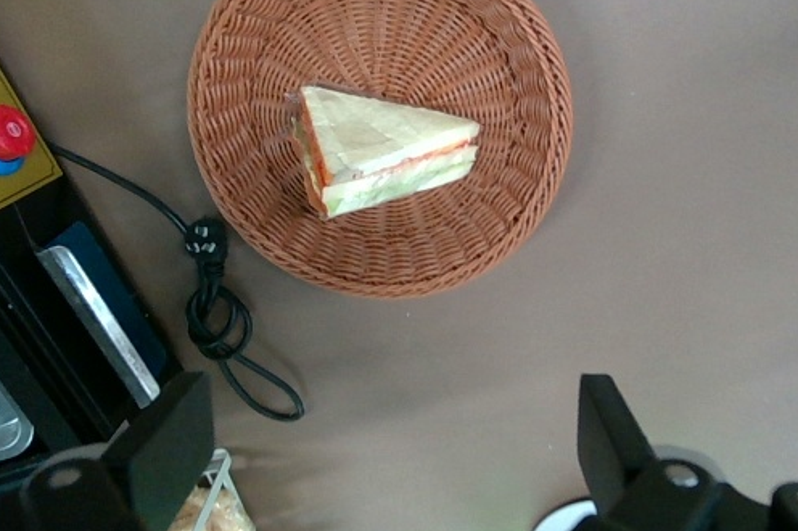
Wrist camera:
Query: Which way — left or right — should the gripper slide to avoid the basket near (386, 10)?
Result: Right.
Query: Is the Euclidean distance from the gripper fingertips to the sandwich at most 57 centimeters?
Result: Yes.
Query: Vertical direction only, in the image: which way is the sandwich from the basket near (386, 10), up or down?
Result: Down.
